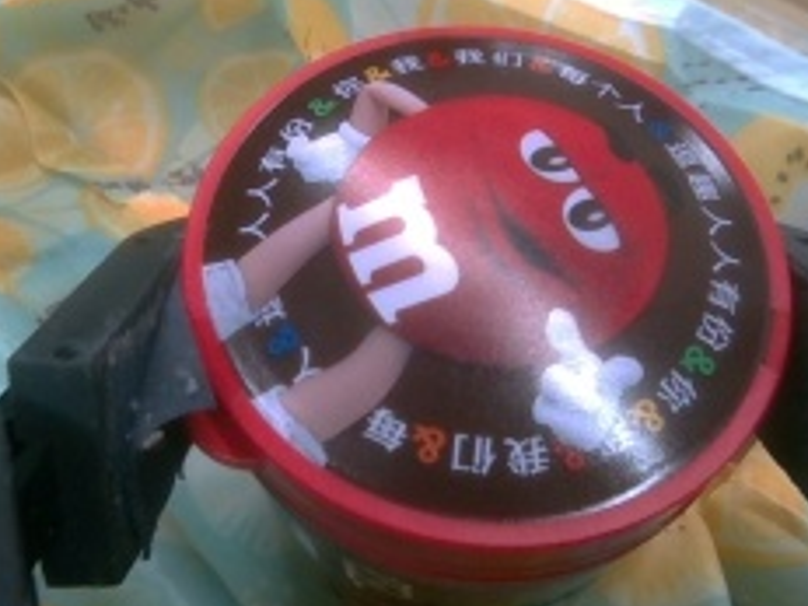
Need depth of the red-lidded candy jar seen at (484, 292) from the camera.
0.075 meters

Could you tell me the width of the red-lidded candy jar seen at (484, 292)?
0.060 meters

